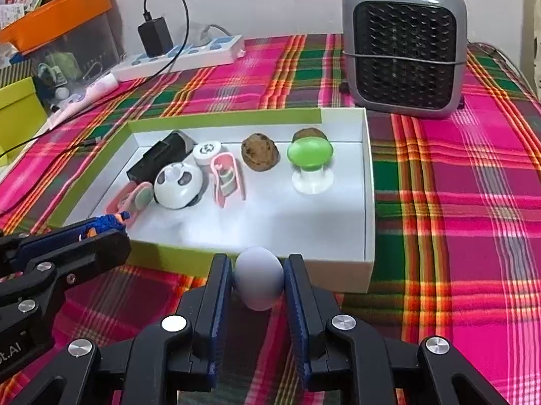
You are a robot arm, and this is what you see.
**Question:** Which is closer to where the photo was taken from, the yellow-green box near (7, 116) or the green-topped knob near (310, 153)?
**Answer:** the green-topped knob

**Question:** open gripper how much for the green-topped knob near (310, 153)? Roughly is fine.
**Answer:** 3 centimetres

